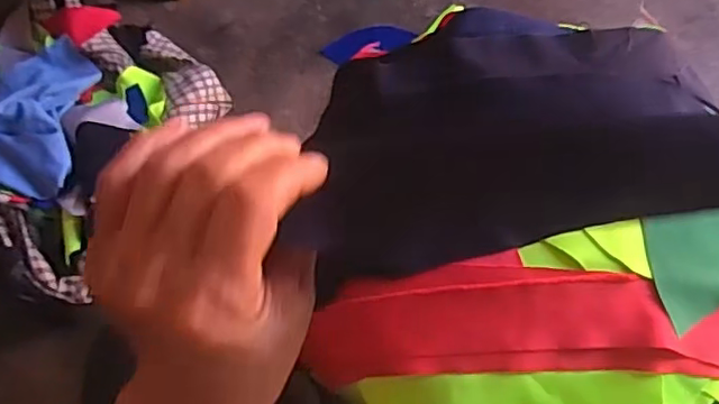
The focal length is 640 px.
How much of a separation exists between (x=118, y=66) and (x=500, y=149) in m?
0.74

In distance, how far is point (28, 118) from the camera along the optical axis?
0.93m

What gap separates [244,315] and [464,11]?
0.37 meters

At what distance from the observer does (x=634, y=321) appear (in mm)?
386

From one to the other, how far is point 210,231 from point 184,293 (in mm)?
21

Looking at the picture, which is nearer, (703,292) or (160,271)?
(160,271)

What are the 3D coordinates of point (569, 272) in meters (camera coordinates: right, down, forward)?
(0.134, 0.045, 0.401)

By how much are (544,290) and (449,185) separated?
92mm

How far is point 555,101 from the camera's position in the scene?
1.414ft

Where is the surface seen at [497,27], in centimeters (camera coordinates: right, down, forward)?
(10.9, -13.9, 49.1)

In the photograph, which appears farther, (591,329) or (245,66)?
(245,66)

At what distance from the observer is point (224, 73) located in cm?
105.1

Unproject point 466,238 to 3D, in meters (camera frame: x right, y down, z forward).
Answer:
(0.071, 0.024, 0.418)

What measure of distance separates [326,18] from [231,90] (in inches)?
7.92

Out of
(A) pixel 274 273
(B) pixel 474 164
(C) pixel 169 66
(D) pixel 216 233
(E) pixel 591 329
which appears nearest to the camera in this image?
(D) pixel 216 233

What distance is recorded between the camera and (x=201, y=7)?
1.12 meters

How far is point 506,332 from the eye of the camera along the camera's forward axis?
1.295ft

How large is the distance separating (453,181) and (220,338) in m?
0.24

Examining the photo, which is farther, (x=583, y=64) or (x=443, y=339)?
(x=583, y=64)

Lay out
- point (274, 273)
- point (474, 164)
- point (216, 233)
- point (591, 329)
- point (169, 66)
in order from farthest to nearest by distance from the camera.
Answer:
point (169, 66)
point (474, 164)
point (591, 329)
point (274, 273)
point (216, 233)

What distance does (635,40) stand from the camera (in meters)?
0.47

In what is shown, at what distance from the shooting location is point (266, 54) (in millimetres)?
1064

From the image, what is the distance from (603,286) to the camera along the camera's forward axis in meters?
0.39
